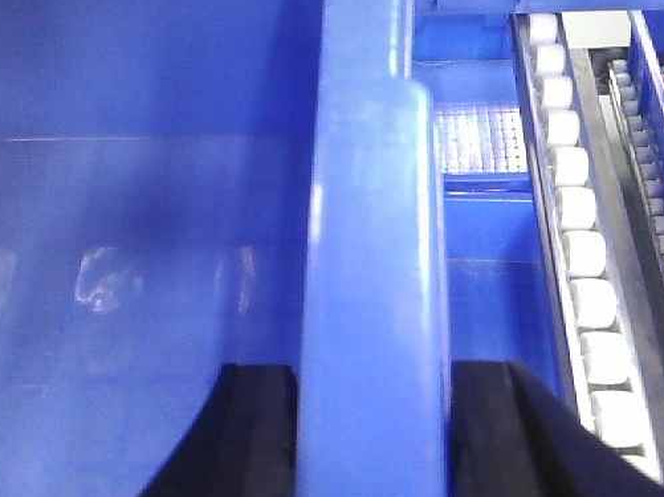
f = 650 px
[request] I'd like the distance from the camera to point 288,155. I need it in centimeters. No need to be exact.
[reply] 32
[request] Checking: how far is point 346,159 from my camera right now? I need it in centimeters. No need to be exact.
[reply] 11
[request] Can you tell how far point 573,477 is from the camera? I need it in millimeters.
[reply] 78
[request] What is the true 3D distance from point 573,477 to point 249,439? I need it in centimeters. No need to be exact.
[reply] 4
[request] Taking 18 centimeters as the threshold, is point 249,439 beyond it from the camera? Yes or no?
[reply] no
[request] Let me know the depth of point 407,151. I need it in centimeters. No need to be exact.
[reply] 11
